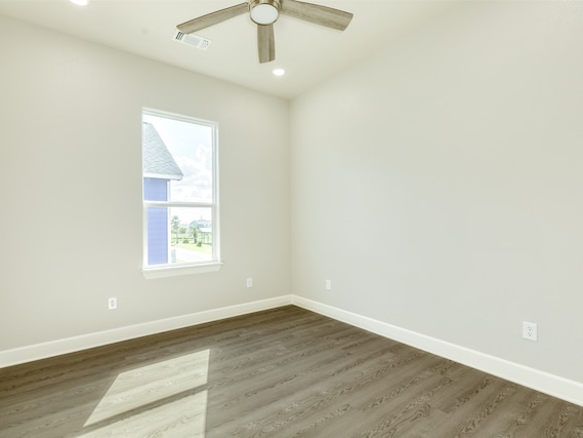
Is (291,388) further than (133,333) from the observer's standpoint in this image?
No

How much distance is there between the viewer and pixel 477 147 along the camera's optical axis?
8.54 feet

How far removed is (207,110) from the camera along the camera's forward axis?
3.79 meters

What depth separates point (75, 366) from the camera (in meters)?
2.59

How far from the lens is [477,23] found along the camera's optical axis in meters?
2.60

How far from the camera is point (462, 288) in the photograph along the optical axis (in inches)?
107

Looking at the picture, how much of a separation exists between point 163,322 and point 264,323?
44.8 inches

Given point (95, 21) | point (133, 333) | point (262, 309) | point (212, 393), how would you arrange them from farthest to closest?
1. point (262, 309)
2. point (133, 333)
3. point (95, 21)
4. point (212, 393)

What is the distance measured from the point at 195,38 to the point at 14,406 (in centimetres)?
326

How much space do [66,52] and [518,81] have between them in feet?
12.7

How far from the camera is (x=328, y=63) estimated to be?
3560 mm

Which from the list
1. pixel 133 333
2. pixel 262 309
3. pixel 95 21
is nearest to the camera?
pixel 95 21

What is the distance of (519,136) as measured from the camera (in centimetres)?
238

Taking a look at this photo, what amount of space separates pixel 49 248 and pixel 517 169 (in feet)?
12.9

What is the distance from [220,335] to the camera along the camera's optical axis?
331 centimetres

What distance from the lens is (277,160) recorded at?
14.6 feet

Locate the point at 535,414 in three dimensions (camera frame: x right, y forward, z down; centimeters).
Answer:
(152, 202, 122)

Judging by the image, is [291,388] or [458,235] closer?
[291,388]

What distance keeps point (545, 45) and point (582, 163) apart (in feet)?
2.85

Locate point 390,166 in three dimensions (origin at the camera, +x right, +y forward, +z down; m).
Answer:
(1.01, 3.26, -0.54)

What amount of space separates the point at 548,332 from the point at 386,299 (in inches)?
52.1

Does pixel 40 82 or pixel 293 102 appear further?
pixel 293 102

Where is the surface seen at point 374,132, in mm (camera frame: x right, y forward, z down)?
(888, 3418, -926)
